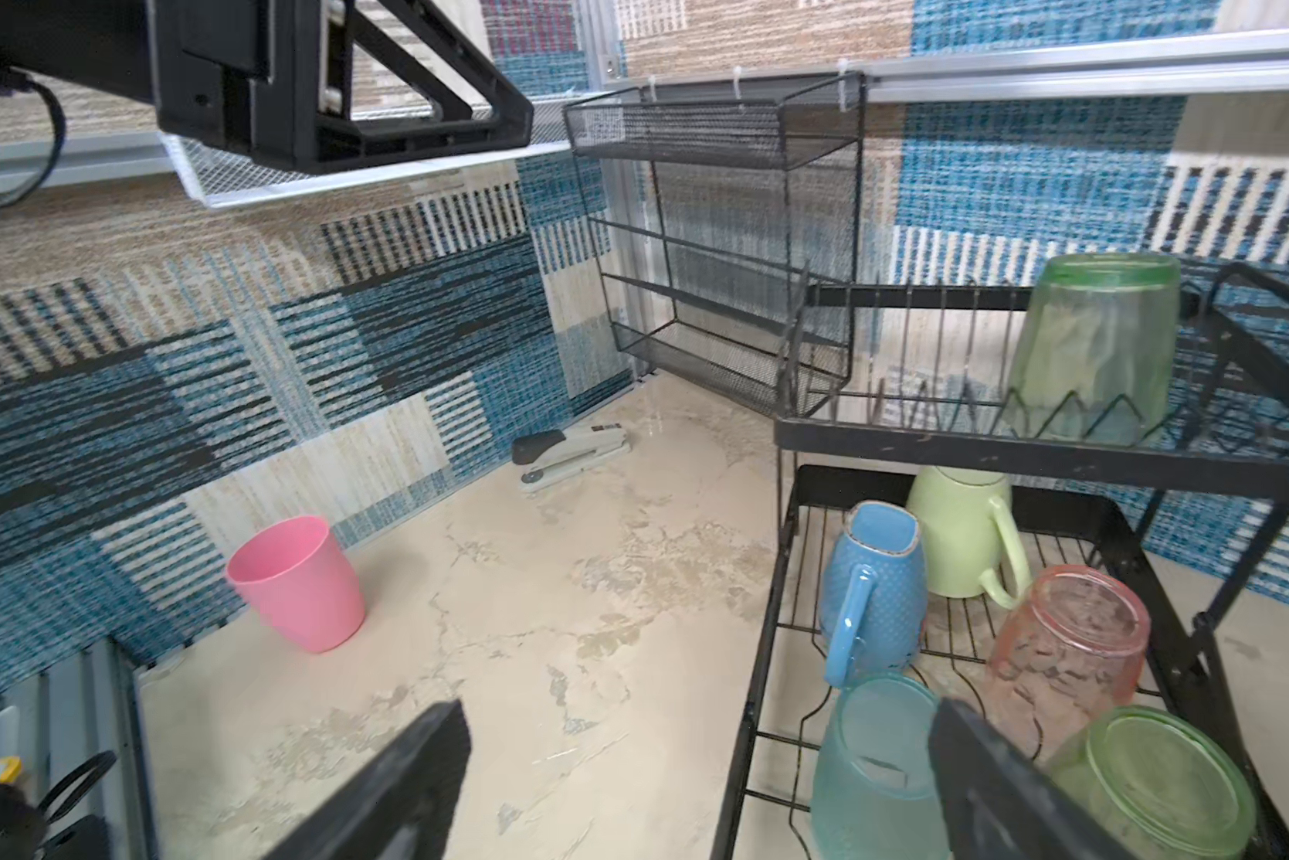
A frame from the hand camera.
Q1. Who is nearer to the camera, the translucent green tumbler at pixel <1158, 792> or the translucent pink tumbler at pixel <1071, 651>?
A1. translucent green tumbler

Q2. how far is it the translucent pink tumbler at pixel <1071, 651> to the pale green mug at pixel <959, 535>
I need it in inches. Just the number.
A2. 4.6

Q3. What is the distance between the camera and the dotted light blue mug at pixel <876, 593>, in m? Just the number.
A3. 0.369

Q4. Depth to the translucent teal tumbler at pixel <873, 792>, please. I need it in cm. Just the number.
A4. 24.7

